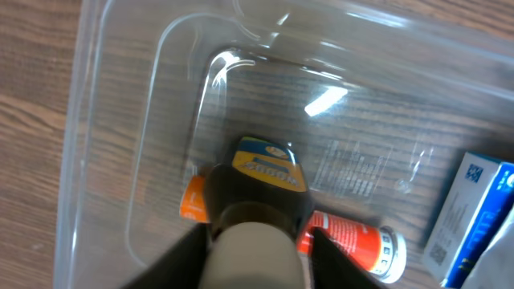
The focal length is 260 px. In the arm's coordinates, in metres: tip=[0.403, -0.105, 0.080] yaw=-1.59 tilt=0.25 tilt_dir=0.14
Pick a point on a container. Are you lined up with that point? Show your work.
Container: at (373, 87)
Spot straight below the gripper: (261, 168)
Error right in the picture ≈ 0.071 m
Error up in the picture ≈ 0.055 m
Picture right, in the arm's axes = (cos(yaw), sin(yaw)) = (cos(-1.59), sin(-1.59)) = (-0.019, -1.000)
Picture up, in the arm's axes = (-sin(yaw), cos(yaw)) = (1.000, -0.019)
Move = error right × picture right + error up × picture up = 0.071 × (-0.019, -1.000) + 0.055 × (1.000, -0.019) = (0.054, -0.072) m
Target = tip + move = (0.403, -0.105) + (0.054, -0.072) = (0.457, -0.177) m
Length of the move = √(0.054² + (-0.072)²) = 0.090 m
Lined up (within 0.02 m)? 0.090 ≥ 0.02, so no
